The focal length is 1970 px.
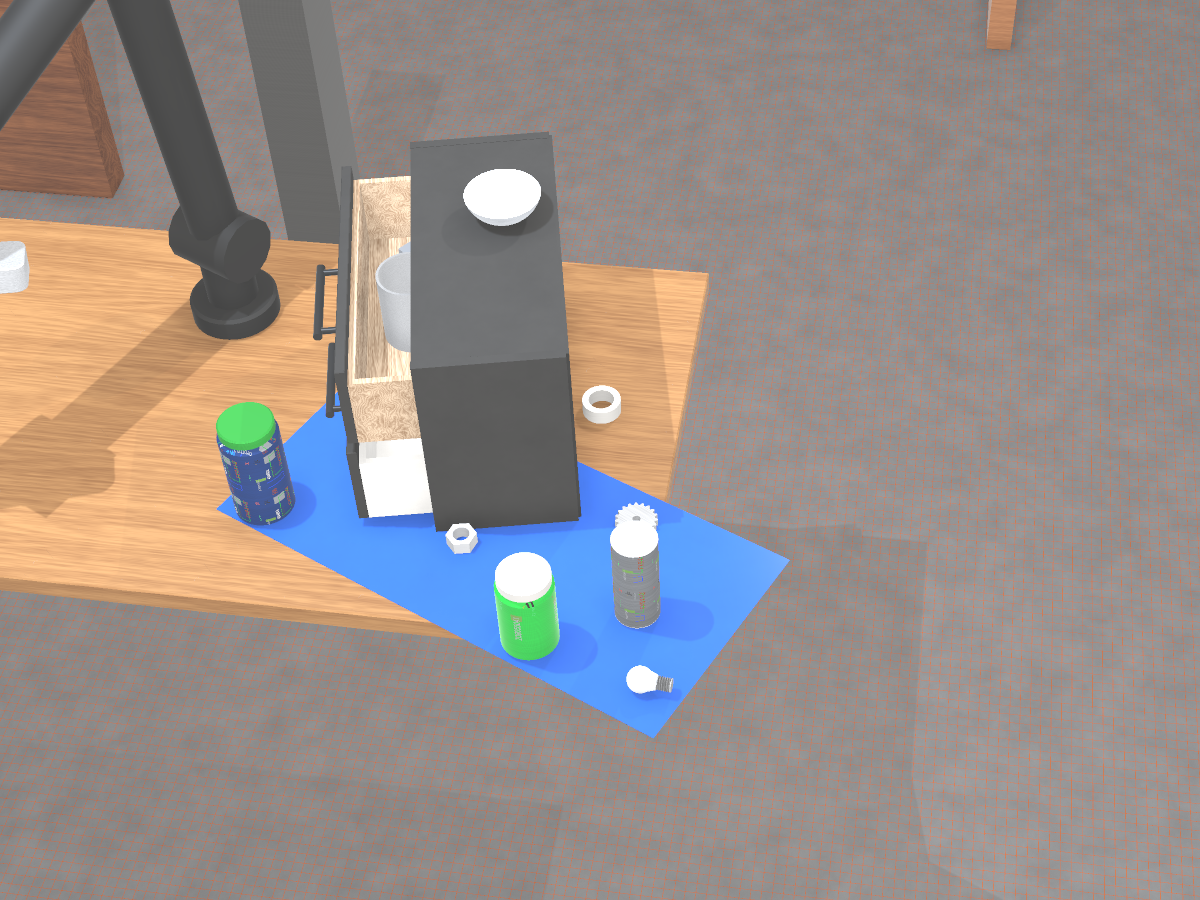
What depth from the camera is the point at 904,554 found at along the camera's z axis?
3.32 meters

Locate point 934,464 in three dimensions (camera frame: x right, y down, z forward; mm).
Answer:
(587, 25, 3460)

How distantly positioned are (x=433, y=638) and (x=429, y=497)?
941 mm

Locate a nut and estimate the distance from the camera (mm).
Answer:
[458, 533], 2344 mm

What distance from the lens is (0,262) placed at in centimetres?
216.0

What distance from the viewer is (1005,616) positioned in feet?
10.58

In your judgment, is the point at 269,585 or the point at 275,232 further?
the point at 275,232

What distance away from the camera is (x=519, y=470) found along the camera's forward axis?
7.506 ft

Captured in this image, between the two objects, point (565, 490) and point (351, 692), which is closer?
point (565, 490)

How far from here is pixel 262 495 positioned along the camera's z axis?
2.33 metres

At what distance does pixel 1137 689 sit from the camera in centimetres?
311.6

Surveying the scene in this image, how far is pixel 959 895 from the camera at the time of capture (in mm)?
2881

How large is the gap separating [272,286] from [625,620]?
727 mm

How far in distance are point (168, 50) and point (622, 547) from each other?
2.557 ft

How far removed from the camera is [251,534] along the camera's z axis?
236.7 centimetres

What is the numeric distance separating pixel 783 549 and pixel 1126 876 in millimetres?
791

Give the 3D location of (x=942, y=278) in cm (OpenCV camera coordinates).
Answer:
(65.8, -32.9, 378.6)

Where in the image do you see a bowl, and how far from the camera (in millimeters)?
(502,196), 2344 millimeters

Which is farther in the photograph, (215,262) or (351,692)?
(351,692)
